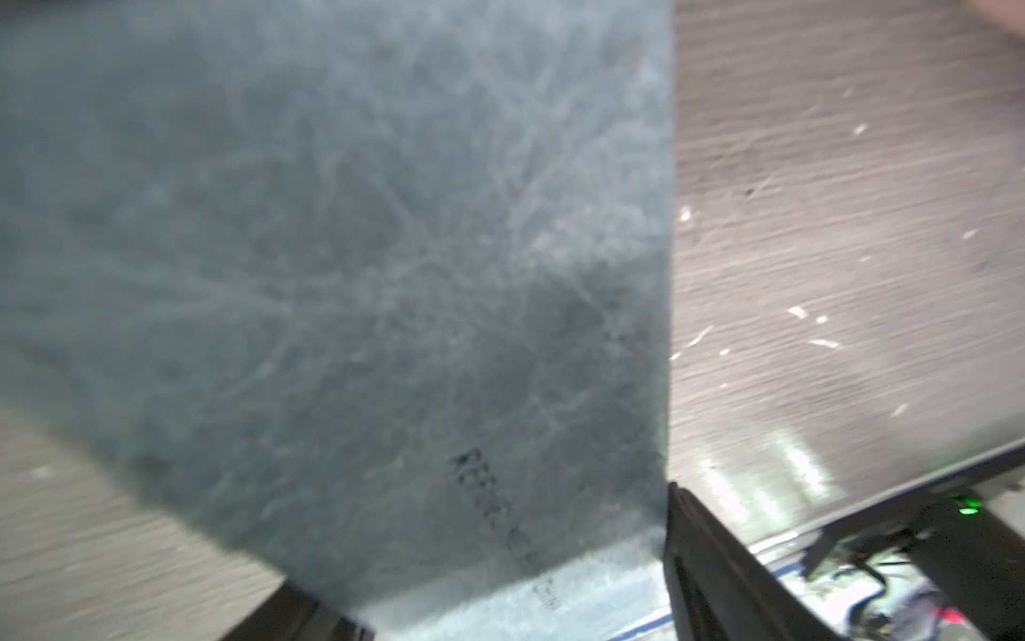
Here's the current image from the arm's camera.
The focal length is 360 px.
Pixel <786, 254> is 0 centimeters above the work surface.
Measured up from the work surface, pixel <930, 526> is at 2 centimeters.
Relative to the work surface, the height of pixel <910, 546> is 2 centimeters.
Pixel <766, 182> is 0 centimeters above the work surface.
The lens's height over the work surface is 7 centimeters.
